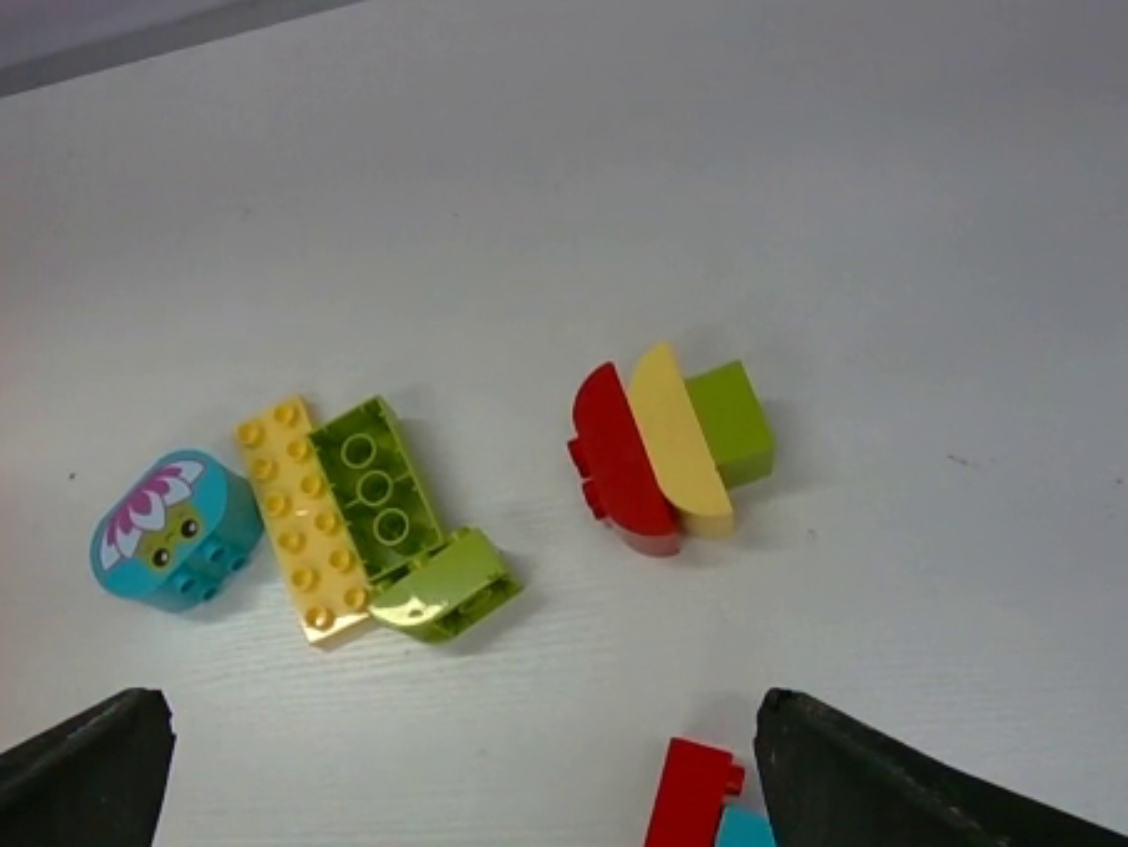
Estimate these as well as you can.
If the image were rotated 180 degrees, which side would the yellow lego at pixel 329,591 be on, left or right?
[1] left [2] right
[2]
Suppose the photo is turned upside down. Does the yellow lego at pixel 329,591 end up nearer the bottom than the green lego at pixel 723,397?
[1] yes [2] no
[2]
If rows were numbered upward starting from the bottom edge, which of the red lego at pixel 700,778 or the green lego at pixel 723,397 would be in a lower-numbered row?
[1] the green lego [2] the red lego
[2]
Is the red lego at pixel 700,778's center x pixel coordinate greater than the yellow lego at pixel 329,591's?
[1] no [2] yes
[2]
